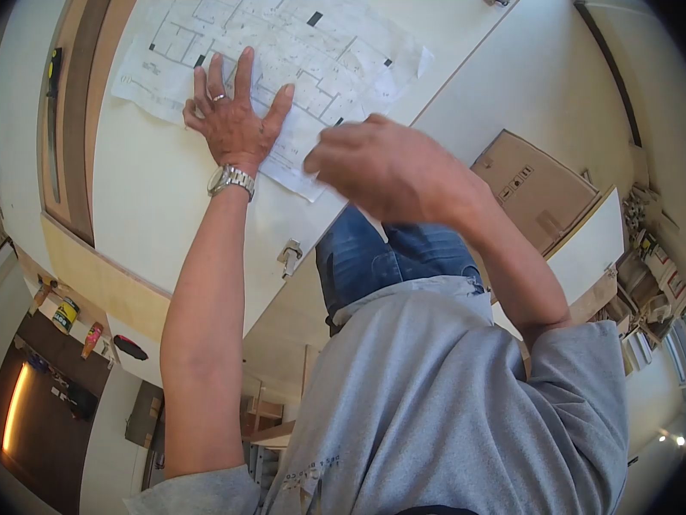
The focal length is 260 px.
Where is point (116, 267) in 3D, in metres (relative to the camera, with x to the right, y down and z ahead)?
(-0.591, 0.027, 0.498)

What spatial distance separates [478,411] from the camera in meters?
0.177

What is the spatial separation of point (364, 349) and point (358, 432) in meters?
0.112

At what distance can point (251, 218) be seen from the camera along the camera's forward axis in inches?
17.04

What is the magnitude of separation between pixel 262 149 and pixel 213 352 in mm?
262

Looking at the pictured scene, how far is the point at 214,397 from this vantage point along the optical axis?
18.3cm

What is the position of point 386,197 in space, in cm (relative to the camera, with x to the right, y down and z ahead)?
(3.5, -4.7, 20.1)

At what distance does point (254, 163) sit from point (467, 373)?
36.3 centimetres

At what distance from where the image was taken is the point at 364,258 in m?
0.571

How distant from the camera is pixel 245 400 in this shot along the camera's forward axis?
12.116 ft

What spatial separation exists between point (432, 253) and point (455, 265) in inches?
2.38

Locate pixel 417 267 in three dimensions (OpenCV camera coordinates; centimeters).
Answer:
(14.9, 2.0, 51.5)

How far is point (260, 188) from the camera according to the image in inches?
15.76

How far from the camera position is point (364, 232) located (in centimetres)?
66.2

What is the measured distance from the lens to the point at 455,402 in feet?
0.651

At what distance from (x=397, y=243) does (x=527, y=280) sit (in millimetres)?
388

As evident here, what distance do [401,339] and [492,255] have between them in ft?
0.473

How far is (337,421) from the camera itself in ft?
0.680
